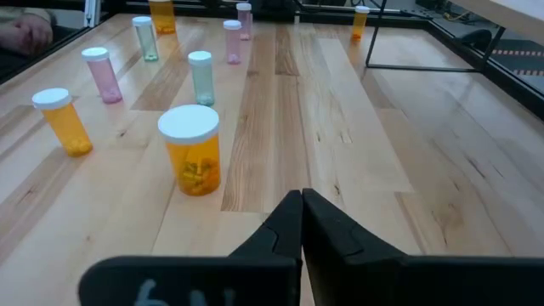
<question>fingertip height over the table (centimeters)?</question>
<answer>About 10.3 cm.</answer>
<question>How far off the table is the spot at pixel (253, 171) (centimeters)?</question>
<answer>About 0.0 cm.</answer>
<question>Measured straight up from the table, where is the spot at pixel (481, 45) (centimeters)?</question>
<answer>About 2.1 cm.</answer>
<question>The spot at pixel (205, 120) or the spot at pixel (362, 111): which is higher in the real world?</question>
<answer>The spot at pixel (205, 120).</answer>
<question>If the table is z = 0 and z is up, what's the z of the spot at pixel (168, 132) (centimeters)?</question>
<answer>About 6.6 cm.</answer>
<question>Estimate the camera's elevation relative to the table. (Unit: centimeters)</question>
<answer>About 18.7 cm.</answer>
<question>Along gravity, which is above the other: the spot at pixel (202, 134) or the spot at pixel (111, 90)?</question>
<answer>The spot at pixel (202, 134).</answer>
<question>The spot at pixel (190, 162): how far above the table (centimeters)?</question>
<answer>About 4.1 cm.</answer>
